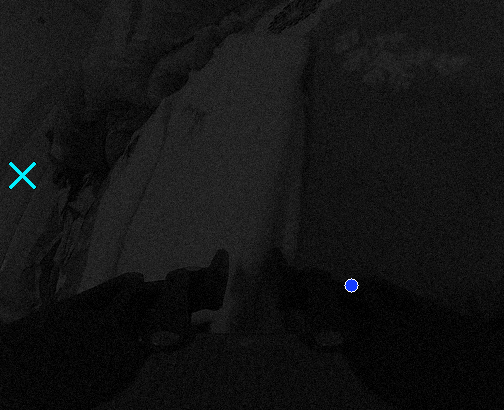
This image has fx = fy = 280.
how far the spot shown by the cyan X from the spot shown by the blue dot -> About 154.0 centimeters, straight-line.
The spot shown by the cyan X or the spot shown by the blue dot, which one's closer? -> The spot shown by the blue dot, by the look of it.
